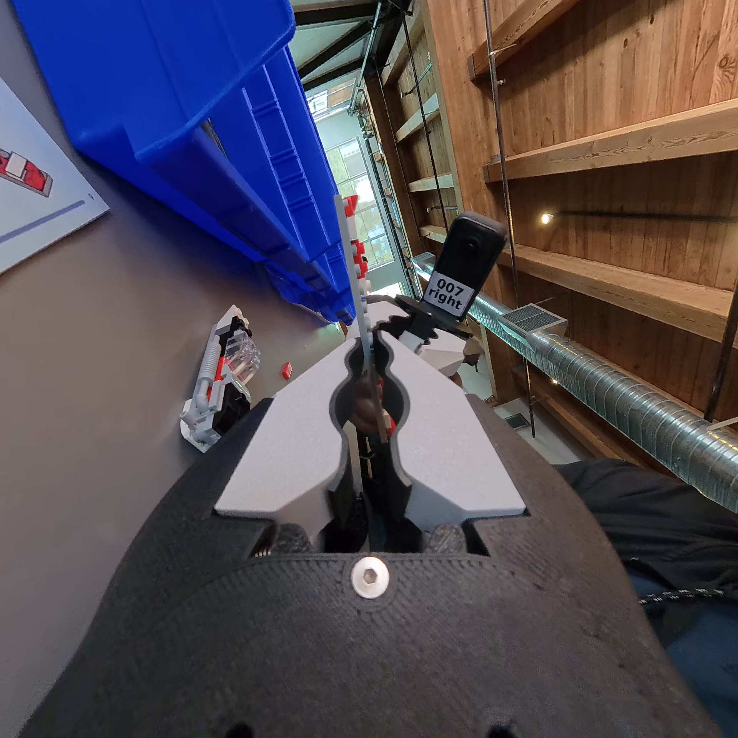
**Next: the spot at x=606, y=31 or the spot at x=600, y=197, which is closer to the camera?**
Of the spot at x=606, y=31 and the spot at x=600, y=197, the lower depth value goes to the spot at x=606, y=31.

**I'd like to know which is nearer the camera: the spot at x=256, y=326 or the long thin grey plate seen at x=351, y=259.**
From the camera's viewpoint, the closer of the spot at x=256, y=326 and the long thin grey plate seen at x=351, y=259 is the long thin grey plate seen at x=351, y=259.

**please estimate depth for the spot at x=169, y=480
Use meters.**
Relative to the camera, the spot at x=169, y=480 sits at a depth of 0.12 m.

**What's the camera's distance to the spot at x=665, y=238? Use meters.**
The estimated depth of the spot at x=665, y=238 from the camera is 2.66 m.

